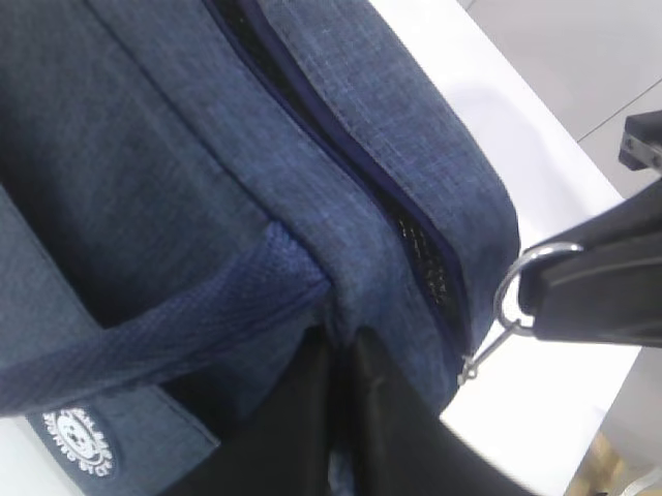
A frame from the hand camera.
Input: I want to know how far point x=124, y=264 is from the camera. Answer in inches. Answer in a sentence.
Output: The estimated depth of point x=124, y=264 from the camera is 5.8 in.
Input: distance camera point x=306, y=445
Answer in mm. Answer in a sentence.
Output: From the viewpoint of this photo, point x=306, y=445 is 72 mm away.
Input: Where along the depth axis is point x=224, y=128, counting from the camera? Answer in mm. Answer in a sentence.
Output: From the viewpoint of this photo, point x=224, y=128 is 112 mm away.
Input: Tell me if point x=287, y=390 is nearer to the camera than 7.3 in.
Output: yes
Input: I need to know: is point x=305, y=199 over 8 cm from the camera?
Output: yes
